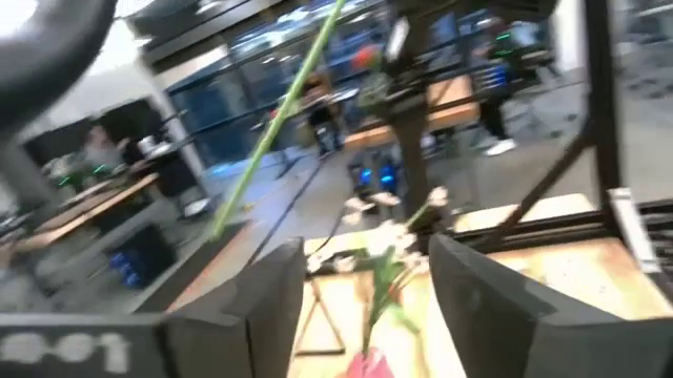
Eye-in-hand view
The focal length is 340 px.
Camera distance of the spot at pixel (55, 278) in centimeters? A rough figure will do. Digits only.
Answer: 309
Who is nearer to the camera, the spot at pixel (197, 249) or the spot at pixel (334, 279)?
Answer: spot at pixel (334, 279)
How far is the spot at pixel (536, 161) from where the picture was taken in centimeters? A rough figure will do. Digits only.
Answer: 268
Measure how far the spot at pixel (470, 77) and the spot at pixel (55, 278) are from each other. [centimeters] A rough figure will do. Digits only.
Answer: 385
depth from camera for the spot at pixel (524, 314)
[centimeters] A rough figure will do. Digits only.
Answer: 6
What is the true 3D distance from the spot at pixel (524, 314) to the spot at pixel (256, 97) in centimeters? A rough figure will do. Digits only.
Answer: 527
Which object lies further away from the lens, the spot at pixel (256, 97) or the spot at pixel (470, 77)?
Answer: spot at pixel (256, 97)
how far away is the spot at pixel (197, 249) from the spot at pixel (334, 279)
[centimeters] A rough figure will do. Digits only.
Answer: 298
